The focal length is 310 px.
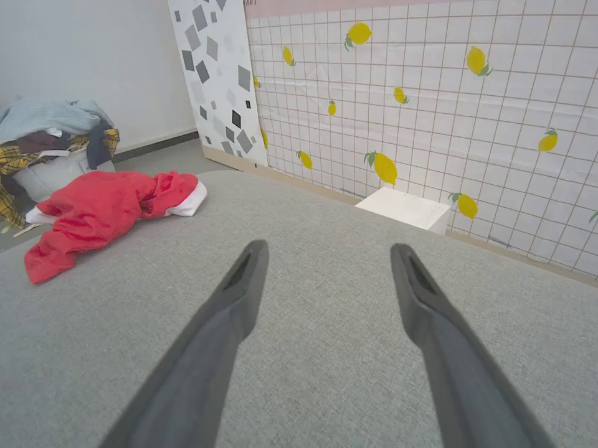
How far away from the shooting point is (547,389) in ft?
0.607

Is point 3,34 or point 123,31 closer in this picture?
point 3,34

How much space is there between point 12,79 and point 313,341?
1.802 metres

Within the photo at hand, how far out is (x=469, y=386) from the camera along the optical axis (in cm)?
6.0

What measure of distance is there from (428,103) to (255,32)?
0.647m

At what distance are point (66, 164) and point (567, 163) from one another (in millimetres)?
1571

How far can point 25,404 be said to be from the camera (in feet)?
0.736

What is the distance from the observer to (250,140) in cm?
130.8

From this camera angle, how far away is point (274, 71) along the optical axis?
1.045 metres

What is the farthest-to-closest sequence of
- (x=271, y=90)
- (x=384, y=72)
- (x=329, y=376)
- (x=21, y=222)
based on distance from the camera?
(x=21, y=222) > (x=271, y=90) > (x=384, y=72) > (x=329, y=376)

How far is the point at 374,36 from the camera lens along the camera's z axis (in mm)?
756

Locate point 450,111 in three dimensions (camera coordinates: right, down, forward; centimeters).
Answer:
(35.9, -26.7, 70.6)

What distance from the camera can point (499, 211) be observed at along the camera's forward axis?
0.722m

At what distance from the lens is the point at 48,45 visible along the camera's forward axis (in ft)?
4.516

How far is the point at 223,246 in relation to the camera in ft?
1.165

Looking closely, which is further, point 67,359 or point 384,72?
point 384,72

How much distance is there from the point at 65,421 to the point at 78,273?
0.178m

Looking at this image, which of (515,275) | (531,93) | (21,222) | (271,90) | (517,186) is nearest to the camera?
(515,275)

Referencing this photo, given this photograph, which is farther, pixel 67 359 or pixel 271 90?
pixel 271 90

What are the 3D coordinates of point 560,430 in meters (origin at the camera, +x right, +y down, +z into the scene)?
(0.152, 0.121, 0.164)

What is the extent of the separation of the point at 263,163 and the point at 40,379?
1147mm

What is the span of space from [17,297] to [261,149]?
1.047 m

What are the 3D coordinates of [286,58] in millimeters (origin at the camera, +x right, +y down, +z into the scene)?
(-37, -529, 981)
